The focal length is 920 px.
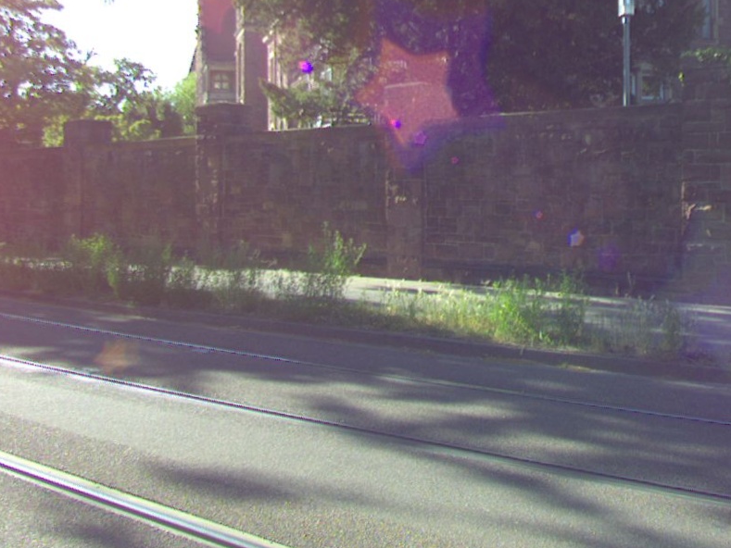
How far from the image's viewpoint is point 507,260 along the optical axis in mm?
12240

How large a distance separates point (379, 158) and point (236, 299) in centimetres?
322

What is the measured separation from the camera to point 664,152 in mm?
10432

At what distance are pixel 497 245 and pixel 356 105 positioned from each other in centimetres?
954

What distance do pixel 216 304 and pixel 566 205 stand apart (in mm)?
4446

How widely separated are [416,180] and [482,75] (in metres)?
7.16

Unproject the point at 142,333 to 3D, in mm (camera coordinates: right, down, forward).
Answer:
(-2392, 607, 10630)

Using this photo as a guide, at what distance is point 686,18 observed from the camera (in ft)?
59.2

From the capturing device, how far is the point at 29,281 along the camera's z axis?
589 inches

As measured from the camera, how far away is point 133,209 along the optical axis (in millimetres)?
18718

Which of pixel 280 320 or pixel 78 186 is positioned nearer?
pixel 280 320

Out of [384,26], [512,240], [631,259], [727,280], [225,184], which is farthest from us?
[384,26]

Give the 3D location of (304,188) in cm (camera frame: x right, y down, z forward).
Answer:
(-94, -135, 1511)

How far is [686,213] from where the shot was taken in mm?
10194

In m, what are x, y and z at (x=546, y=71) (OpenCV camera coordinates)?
(3.55, -3.86, 17.64)

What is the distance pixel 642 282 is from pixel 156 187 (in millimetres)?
10425

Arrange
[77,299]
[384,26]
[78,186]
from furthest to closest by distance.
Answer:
[78,186] → [384,26] → [77,299]

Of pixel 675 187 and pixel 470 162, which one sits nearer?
pixel 675 187

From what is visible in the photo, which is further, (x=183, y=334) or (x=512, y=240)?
(x=512, y=240)

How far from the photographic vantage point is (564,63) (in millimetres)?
18316

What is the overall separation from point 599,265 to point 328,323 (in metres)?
3.60

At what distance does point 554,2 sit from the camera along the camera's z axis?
641 inches

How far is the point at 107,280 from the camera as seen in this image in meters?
13.1
